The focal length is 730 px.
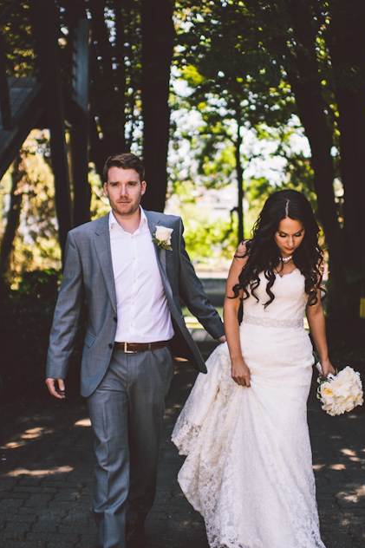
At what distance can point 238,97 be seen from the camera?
1404 centimetres

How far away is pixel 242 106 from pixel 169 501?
11.1m

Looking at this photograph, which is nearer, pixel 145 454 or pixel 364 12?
pixel 145 454

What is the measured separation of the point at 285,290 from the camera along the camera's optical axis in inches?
167

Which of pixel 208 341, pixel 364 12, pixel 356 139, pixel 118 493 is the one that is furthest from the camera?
pixel 208 341

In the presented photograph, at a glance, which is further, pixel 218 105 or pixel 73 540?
pixel 218 105

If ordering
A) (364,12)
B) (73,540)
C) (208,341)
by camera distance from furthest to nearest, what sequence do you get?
(208,341) > (364,12) > (73,540)

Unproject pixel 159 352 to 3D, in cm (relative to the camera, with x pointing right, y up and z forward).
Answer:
(-13, -45, 420)

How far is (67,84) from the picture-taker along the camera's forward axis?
39.5ft

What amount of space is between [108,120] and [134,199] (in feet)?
26.5

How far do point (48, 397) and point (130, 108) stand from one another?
223 inches

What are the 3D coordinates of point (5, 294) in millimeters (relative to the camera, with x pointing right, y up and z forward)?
(-3022, -347, 12637)

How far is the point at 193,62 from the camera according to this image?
10.9 m

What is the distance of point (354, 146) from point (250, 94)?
4012mm

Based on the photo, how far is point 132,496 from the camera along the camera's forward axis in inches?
174

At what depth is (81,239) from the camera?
4090mm

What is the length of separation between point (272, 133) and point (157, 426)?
16.6 meters

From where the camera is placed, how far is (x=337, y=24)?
381 inches

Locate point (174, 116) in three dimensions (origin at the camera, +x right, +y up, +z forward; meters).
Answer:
(-0.20, 3.98, 18.53)

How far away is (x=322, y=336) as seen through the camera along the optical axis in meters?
4.53

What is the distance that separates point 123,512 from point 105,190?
1.78 meters

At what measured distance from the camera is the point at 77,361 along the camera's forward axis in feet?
29.5
